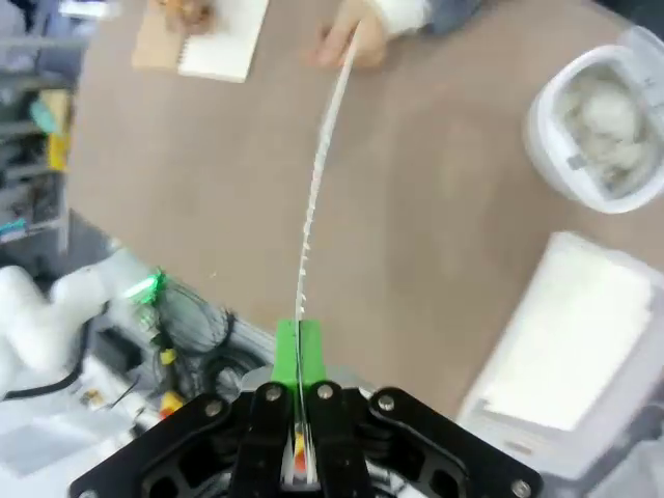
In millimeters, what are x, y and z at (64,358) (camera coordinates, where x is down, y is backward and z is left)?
(197, -585, 523)

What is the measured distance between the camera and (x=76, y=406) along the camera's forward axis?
0.858 metres

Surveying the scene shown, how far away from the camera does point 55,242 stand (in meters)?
2.281

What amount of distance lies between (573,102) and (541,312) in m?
0.252

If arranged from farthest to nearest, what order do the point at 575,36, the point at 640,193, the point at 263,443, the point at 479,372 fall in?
1. the point at 479,372
2. the point at 575,36
3. the point at 640,193
4. the point at 263,443

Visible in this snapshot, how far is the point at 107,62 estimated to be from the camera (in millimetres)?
589

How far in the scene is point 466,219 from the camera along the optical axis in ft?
1.425

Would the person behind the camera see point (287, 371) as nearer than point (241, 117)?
Yes

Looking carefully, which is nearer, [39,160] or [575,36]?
[575,36]

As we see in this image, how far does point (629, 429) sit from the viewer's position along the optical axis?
46.32 inches

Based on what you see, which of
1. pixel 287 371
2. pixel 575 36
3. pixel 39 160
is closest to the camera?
pixel 287 371

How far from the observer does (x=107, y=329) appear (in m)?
0.956

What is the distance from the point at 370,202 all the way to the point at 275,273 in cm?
18.3

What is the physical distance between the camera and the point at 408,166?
17.45 inches

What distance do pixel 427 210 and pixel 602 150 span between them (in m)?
0.221

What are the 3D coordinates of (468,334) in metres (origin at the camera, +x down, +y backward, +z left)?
(0.102, -0.469, -0.178)

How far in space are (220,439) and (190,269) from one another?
571mm

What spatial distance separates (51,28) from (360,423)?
336.2 centimetres

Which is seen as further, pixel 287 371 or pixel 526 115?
pixel 526 115

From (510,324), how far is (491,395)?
11.1 cm

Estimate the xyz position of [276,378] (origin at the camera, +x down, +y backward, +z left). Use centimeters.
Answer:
(3.9, -11.7, 1.8)

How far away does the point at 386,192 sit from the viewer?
0.463 meters

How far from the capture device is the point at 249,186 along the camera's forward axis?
53.4 centimetres
